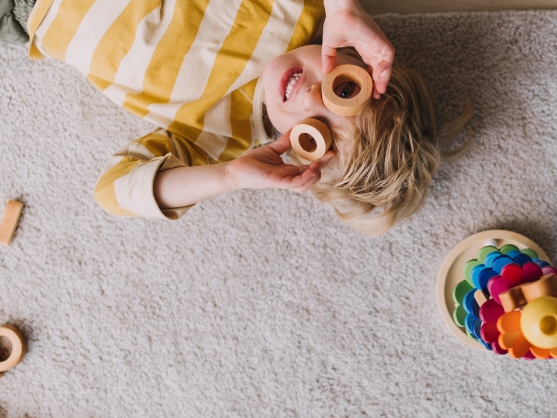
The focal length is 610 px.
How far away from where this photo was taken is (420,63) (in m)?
0.91

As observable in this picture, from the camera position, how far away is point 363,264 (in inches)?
36.2

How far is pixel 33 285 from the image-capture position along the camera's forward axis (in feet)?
3.10

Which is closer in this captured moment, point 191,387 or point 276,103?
point 276,103

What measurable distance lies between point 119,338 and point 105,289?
3.0 inches

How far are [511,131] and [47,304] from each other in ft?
2.46

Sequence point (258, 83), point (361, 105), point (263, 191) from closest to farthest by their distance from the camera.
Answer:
point (361, 105), point (258, 83), point (263, 191)

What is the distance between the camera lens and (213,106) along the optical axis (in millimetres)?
806

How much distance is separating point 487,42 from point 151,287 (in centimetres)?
63

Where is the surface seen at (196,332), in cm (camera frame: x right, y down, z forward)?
(-12, 19, 93)

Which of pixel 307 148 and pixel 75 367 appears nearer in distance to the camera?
pixel 307 148

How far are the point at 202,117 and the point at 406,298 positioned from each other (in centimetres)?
40

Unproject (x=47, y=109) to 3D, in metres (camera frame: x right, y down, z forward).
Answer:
(-0.35, -0.15, 0.95)

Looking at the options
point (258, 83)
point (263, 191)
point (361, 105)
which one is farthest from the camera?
point (263, 191)

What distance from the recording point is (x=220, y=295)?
0.93m

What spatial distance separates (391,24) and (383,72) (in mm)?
285

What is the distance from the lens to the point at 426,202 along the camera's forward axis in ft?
3.00

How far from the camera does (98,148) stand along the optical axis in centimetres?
94

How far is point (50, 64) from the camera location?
0.95m

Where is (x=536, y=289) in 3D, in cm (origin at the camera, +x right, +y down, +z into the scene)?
(28, 9, 64)

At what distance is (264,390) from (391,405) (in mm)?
193

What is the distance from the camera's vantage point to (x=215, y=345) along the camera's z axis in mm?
931
